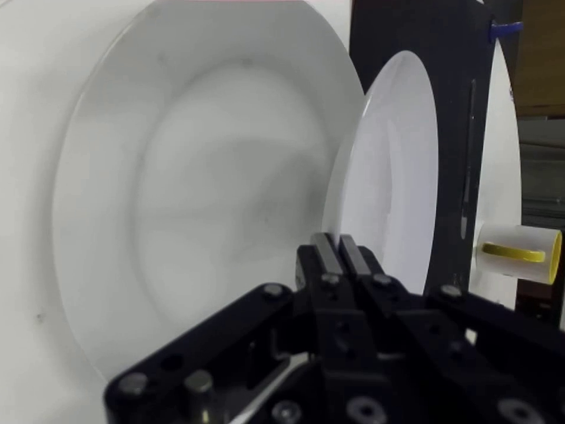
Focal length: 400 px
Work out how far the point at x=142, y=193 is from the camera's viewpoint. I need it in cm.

about 17.4cm

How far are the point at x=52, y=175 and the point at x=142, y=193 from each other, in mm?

about 36mm

